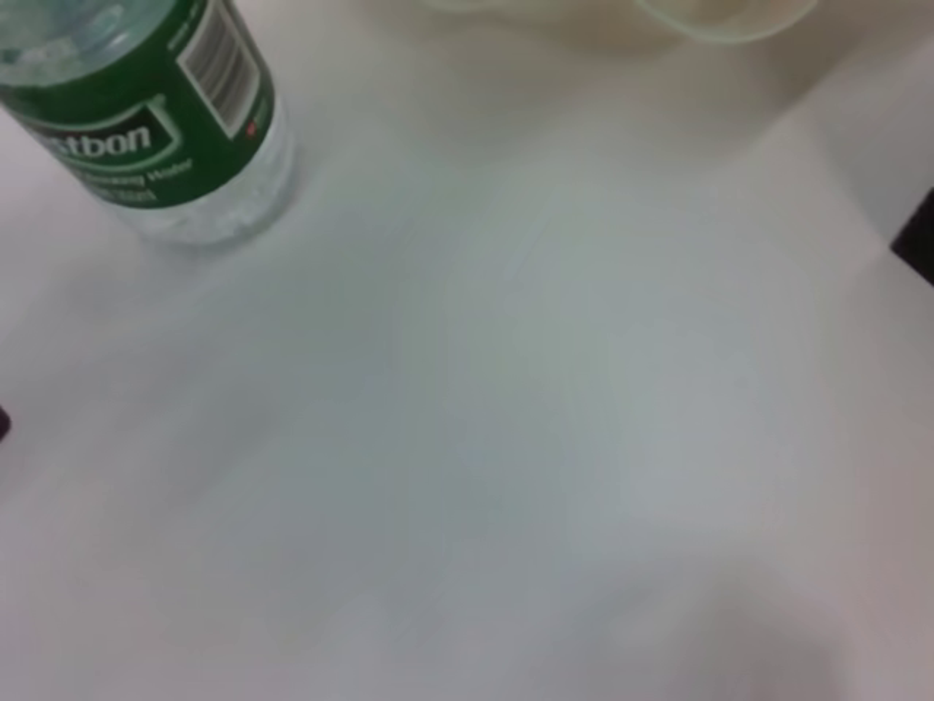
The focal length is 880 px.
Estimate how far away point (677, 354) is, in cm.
23.2
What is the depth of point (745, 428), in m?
0.224
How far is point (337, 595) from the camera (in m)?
0.220
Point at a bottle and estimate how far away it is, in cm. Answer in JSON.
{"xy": [151, 98], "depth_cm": 19.4}
